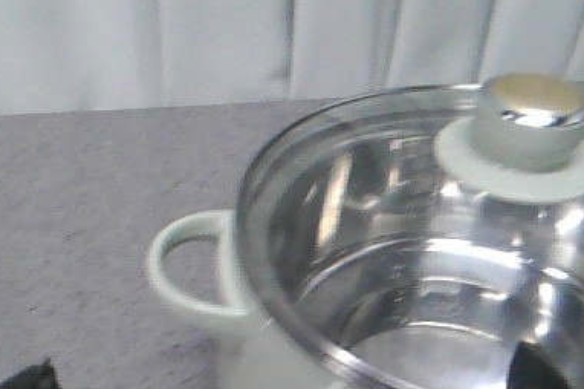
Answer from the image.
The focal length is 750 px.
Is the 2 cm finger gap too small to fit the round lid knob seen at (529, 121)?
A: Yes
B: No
A: Yes

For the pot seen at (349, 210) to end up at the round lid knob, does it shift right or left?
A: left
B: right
B: right

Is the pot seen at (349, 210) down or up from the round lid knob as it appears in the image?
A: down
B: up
A: down

